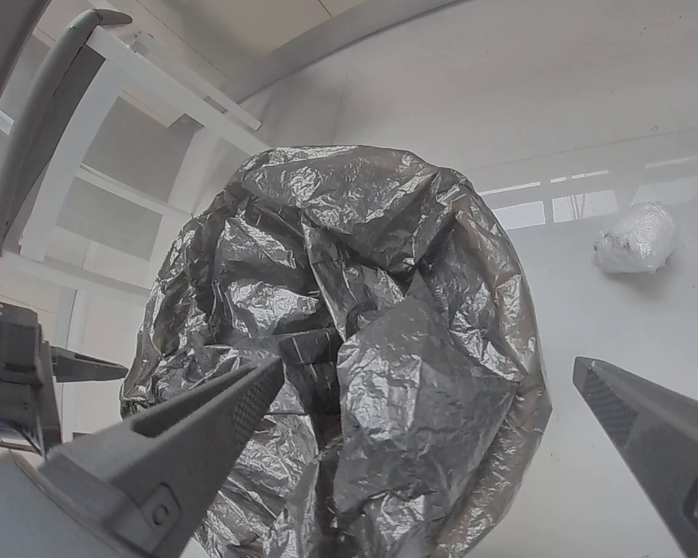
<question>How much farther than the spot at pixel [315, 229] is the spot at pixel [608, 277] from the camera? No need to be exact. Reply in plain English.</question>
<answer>Estimated 0.11 metres.</answer>
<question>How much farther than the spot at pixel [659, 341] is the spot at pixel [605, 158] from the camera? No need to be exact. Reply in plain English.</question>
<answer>Estimated 0.05 metres.</answer>
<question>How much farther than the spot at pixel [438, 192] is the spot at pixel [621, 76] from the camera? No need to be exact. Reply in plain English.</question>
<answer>Estimated 0.12 metres.</answer>
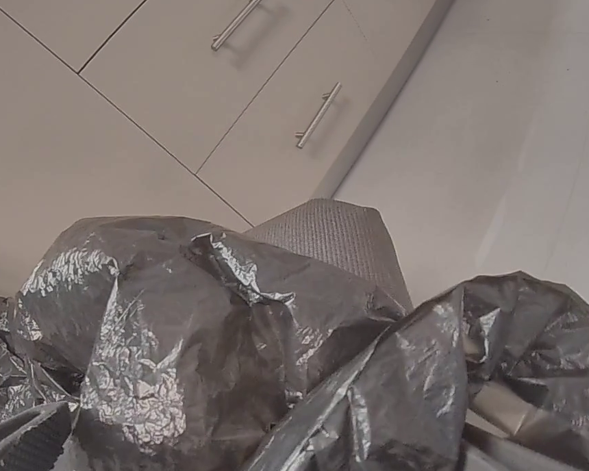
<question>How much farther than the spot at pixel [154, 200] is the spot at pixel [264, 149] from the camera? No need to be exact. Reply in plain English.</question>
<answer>Estimated 0.11 metres.</answer>
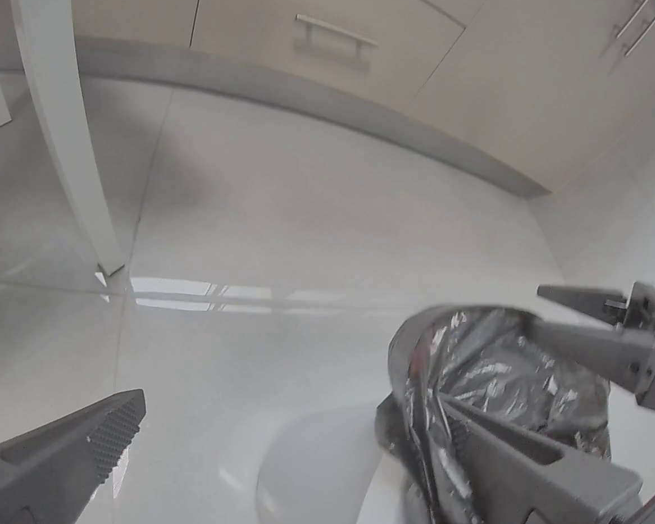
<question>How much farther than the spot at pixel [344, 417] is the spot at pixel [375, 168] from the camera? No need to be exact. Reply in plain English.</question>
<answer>Estimated 0.30 metres.</answer>
